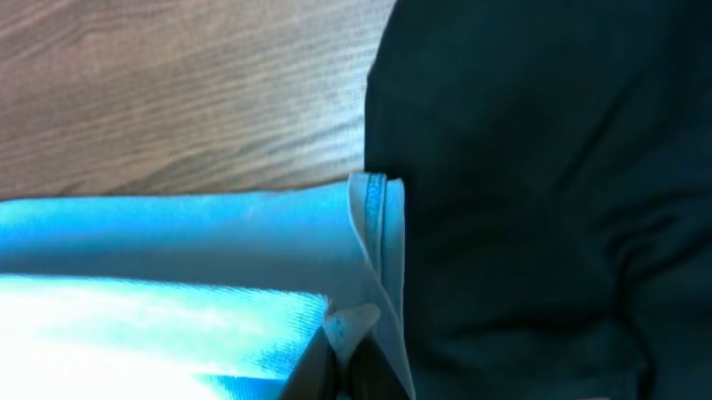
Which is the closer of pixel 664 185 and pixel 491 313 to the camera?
pixel 664 185

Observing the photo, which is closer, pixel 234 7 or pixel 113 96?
pixel 234 7

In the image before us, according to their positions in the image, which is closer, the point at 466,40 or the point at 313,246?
the point at 466,40

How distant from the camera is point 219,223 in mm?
223

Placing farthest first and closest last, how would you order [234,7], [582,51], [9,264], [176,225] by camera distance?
[9,264]
[176,225]
[234,7]
[582,51]

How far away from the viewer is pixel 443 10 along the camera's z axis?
18.5 centimetres

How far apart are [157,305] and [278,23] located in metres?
0.156

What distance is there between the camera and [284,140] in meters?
0.216

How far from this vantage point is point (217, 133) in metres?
0.223

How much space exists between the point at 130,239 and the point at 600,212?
255 millimetres

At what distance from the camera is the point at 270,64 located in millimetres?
209

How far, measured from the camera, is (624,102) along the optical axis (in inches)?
7.01

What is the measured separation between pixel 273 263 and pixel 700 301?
0.202 m

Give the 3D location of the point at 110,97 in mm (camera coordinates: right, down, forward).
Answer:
(-146, -61, 231)

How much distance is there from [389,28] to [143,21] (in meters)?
0.138

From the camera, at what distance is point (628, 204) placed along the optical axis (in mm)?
185

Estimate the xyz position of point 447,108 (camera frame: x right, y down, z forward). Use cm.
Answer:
(4.4, -4.4, 19.4)

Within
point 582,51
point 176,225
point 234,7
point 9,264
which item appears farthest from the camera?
point 9,264

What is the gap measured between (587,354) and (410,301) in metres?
0.090

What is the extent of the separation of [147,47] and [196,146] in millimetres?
61

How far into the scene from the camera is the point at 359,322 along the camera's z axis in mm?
91

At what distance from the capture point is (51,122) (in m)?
0.242

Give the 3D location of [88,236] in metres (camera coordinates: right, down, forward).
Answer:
(-0.167, 0.023, 0.241)
